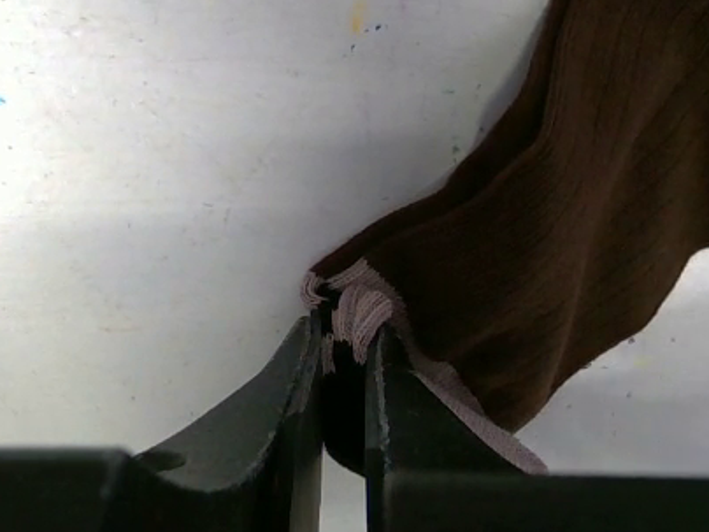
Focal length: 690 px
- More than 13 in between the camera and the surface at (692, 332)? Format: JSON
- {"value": false}
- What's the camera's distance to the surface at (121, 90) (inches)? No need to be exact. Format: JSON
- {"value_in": 5}
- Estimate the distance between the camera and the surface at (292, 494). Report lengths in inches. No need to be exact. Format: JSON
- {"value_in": 4}
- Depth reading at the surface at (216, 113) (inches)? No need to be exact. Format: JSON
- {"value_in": 5}
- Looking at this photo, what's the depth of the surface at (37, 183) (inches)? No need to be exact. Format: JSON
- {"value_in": 5}
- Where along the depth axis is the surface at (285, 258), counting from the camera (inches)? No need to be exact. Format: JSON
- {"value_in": 6}
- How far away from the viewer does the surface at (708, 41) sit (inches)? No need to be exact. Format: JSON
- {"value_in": 6}
